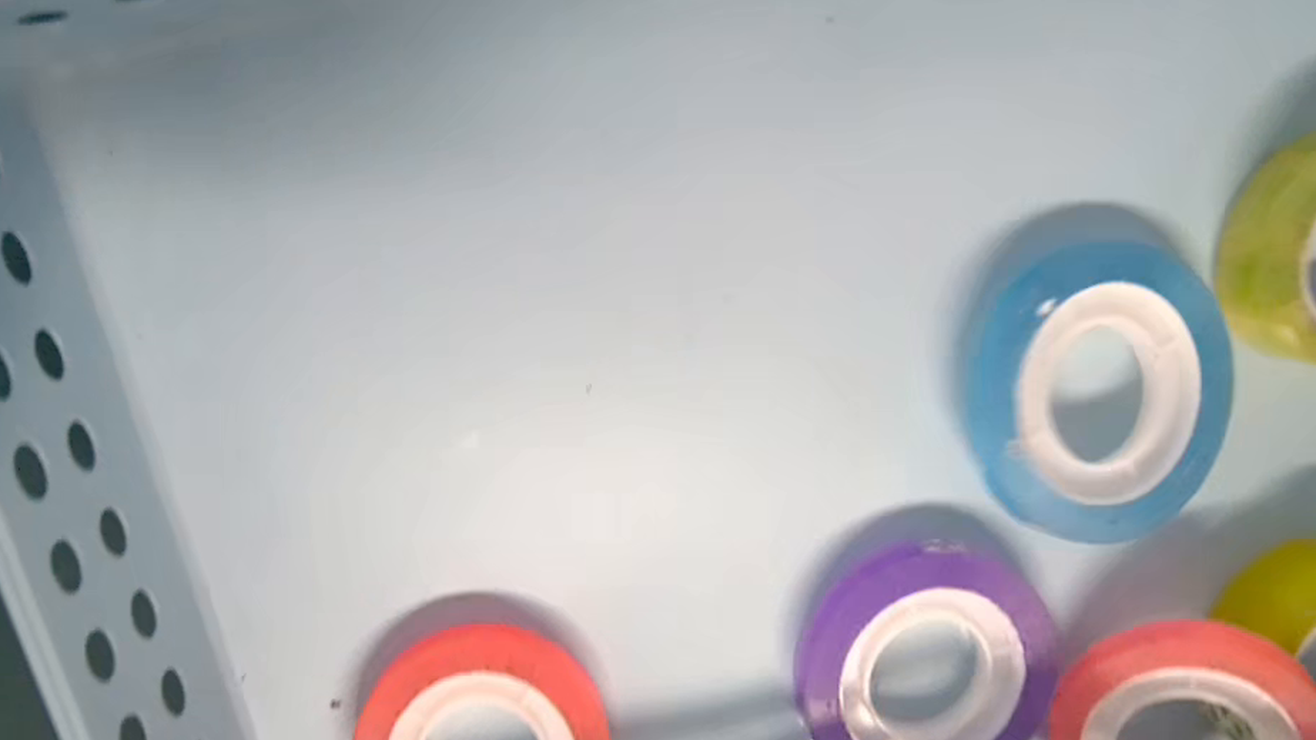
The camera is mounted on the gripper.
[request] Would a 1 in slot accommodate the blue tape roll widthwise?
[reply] No.
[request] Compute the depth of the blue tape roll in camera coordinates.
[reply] 7.2 in.
